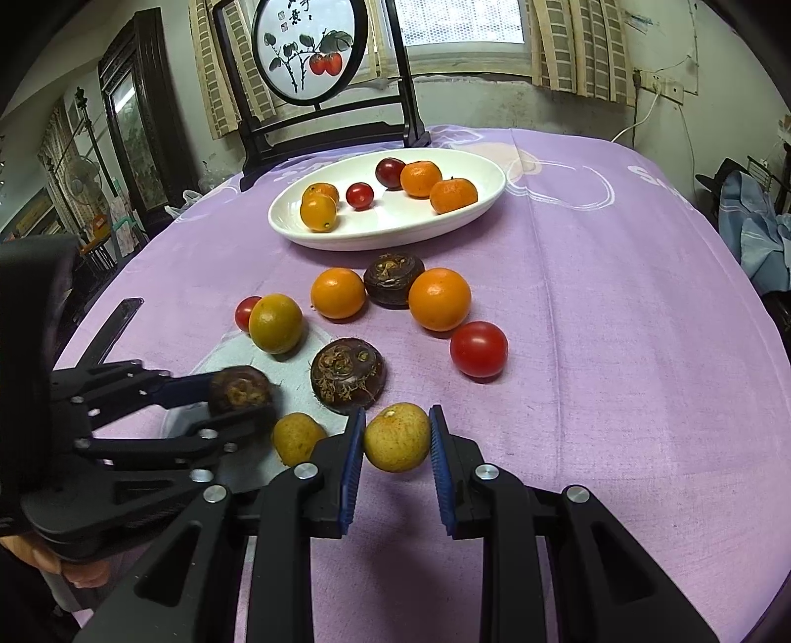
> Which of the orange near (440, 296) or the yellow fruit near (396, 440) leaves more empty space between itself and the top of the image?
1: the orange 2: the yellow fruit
2
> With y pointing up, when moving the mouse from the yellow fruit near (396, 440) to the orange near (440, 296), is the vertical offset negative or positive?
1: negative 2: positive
2
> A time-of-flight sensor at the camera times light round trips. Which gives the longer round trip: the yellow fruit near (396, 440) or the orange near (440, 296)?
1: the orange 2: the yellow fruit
1
